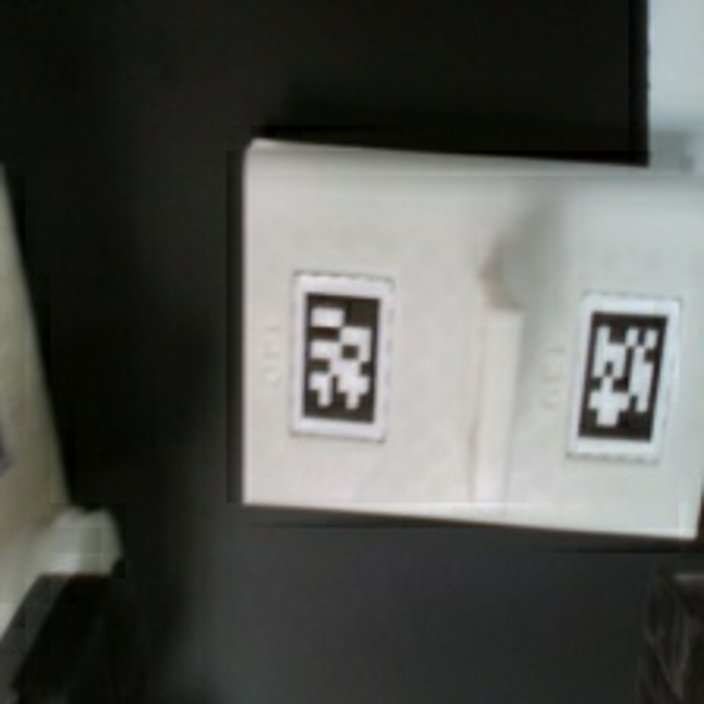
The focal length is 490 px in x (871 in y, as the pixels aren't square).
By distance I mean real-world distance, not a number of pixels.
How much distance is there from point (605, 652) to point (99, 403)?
161 mm

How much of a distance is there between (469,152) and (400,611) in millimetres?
81

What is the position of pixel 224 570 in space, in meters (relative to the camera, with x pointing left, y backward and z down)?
(0.041, -0.154, 0.039)

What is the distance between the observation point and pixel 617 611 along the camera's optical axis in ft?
0.51

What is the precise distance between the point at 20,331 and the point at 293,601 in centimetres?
8.9

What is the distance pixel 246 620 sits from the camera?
0.16 metres

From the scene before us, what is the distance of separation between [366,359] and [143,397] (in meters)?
0.07

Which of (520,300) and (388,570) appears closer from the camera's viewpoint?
(520,300)

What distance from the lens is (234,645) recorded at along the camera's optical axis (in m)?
0.16

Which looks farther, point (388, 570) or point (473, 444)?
point (388, 570)

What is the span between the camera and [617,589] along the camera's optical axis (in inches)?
6.11

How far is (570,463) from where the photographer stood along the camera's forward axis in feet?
0.44

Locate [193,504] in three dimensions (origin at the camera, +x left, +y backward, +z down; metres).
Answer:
(0.050, -0.151, 0.027)

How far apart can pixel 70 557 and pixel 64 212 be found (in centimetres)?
5.5

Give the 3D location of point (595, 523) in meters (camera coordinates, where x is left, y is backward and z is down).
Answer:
(-0.065, -0.137, 0.027)

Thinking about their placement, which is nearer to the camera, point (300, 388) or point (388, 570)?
point (300, 388)

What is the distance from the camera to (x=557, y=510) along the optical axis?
136 millimetres

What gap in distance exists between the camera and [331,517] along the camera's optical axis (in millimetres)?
151

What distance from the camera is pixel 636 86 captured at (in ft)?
0.43

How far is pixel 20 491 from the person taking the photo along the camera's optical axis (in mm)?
131
